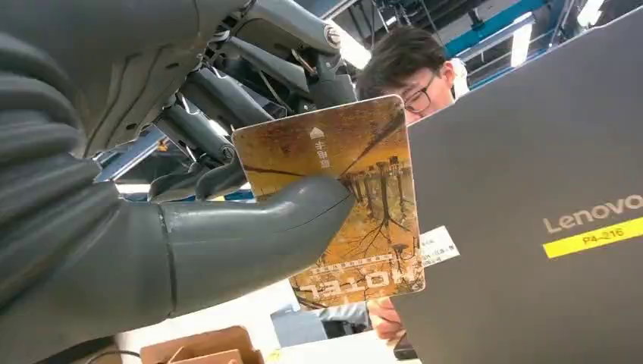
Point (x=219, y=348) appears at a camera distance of 30.9 cm.
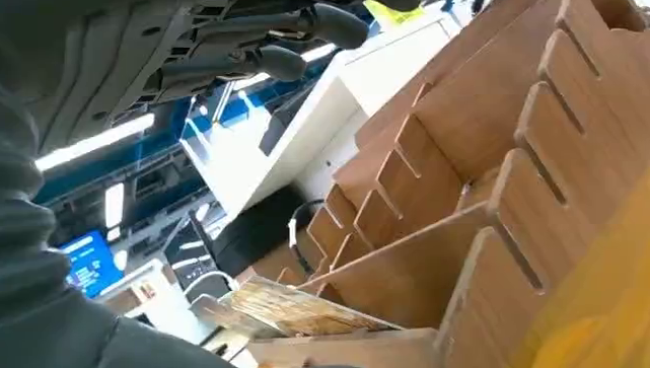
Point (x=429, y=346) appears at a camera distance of 8.9 cm.
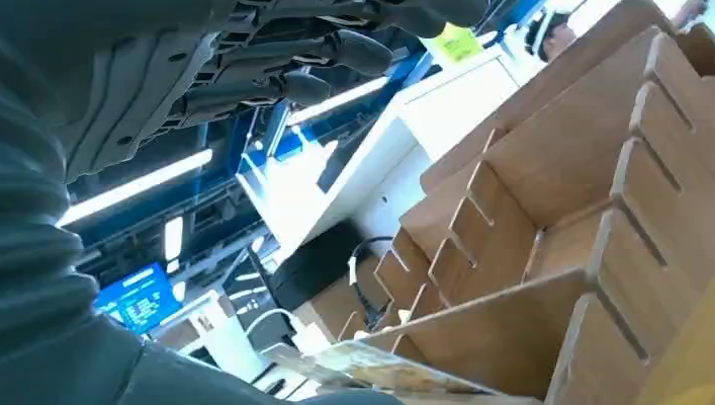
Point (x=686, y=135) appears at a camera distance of 12.0 cm.
